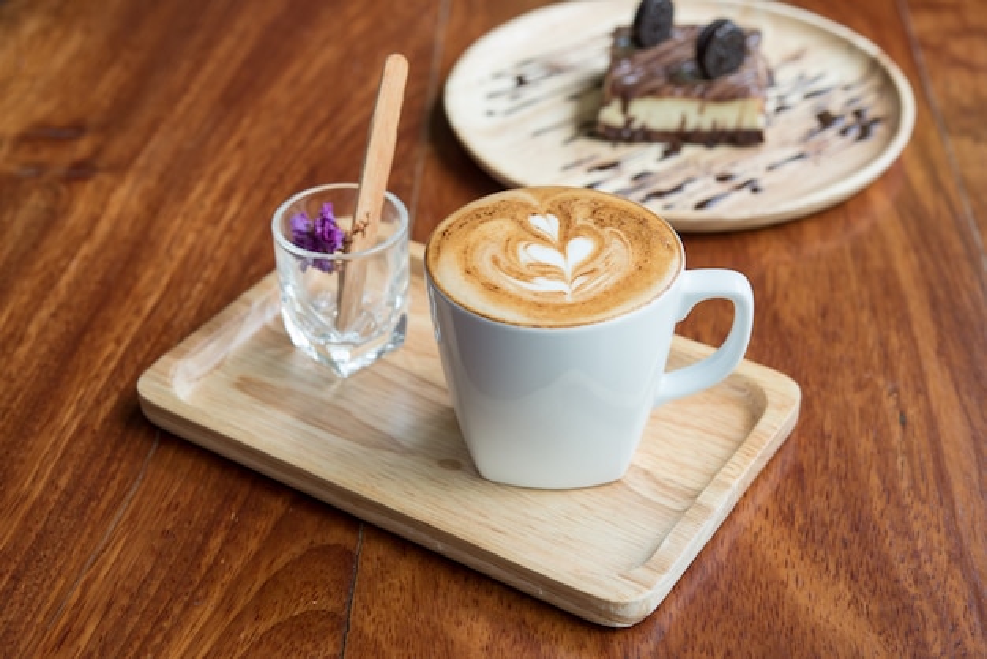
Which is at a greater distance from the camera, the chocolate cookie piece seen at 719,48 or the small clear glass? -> chocolate cookie piece
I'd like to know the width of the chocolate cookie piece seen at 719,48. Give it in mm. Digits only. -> 29
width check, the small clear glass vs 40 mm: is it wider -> Yes
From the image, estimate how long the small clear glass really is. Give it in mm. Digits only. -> 78
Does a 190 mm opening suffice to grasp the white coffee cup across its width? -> Yes
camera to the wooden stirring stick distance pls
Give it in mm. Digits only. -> 740
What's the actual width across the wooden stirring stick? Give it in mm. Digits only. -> 10
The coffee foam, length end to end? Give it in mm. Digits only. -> 92
